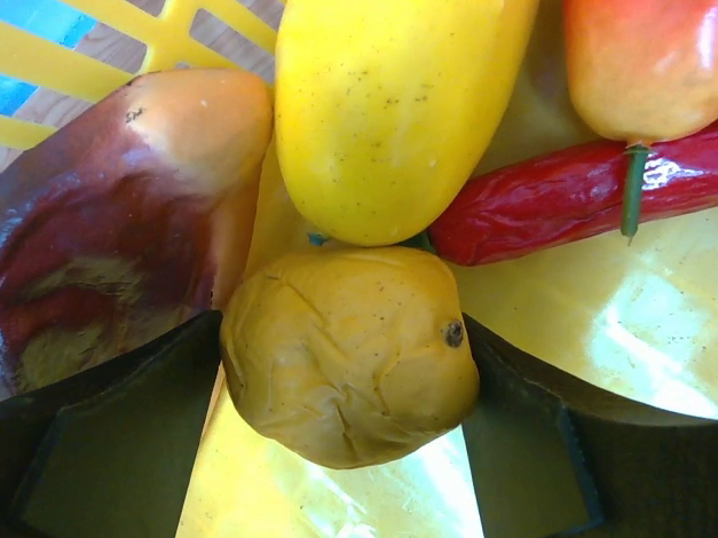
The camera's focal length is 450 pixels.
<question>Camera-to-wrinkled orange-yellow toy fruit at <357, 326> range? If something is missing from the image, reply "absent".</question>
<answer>101 millimetres</answer>
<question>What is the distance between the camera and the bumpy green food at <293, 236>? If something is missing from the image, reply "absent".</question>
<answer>absent</answer>
